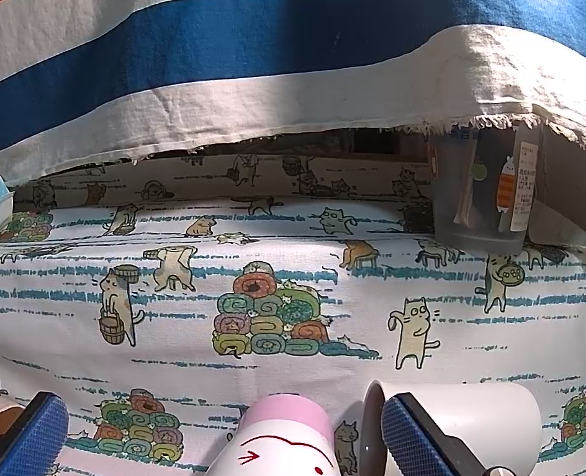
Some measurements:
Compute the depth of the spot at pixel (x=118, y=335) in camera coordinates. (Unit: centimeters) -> 23.1
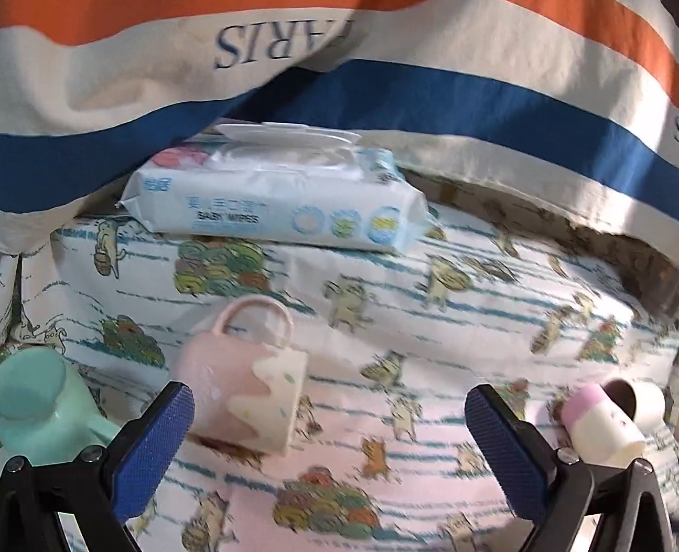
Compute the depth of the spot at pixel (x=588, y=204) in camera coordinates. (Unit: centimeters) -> 23.6
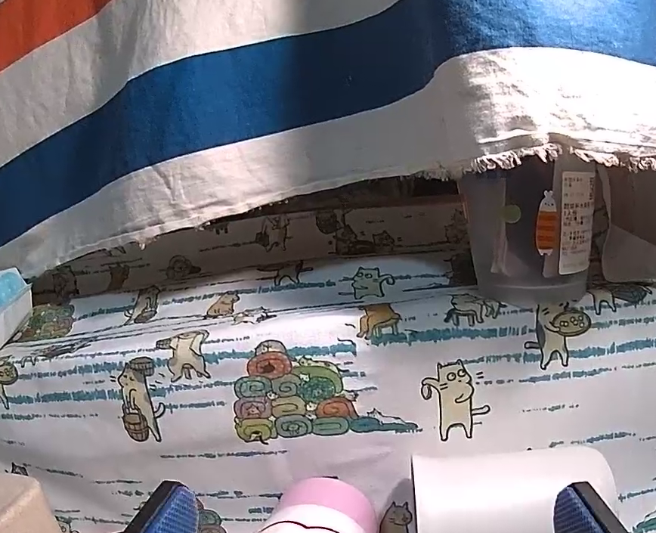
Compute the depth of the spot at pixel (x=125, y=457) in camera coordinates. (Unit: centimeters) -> 27.8
